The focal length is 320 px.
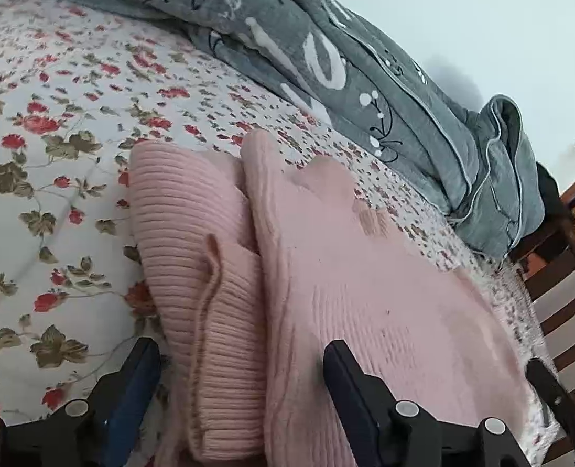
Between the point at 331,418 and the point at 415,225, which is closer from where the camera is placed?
the point at 331,418

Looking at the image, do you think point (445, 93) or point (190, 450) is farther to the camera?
point (445, 93)

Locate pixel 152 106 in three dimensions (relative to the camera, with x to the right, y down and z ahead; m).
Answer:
(-0.100, -0.101, 0.219)

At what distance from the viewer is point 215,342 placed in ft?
0.313

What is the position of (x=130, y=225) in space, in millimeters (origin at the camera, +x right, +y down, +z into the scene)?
(-71, -5, 134)

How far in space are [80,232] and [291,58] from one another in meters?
0.386

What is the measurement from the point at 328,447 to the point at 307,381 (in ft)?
0.080

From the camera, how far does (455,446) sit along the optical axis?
0.204 feet

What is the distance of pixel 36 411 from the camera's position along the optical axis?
0.064 metres

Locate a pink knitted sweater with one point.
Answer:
(378,318)

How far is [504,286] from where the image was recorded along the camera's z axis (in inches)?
29.22

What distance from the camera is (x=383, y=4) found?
63.9 cm

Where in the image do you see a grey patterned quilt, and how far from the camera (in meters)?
(300,30), 0.378 meters

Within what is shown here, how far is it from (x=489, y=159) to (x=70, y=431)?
799 mm

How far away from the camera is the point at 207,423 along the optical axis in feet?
0.265

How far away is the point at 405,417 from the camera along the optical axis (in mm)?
70

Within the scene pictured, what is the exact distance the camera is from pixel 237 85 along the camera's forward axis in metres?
0.369

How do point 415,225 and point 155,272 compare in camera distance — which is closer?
point 155,272

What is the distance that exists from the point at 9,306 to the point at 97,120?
0.133 metres
